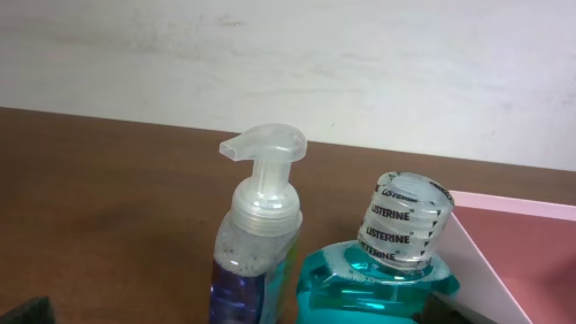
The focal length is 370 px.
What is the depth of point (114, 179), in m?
0.46
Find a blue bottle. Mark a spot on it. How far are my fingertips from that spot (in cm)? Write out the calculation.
Where the fingertips would meet: pixel (237, 314), depth ≈ 9.5 cm
Blue bottle: pixel (261, 222), depth ≈ 21.4 cm
Ahead = object depth − fingertip depth = 21.4 − 9.5 = 11.9 cm
Right of the fingertips ≈ 1.3 cm
Down from the fingertips ≈ -1.1 cm
Straight-line distance = √(ahead² + right² + down²) = √(11.9² + 1.3² + (-1.1)²) = 12.0 cm
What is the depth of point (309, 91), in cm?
58.7
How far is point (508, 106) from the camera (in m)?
0.59
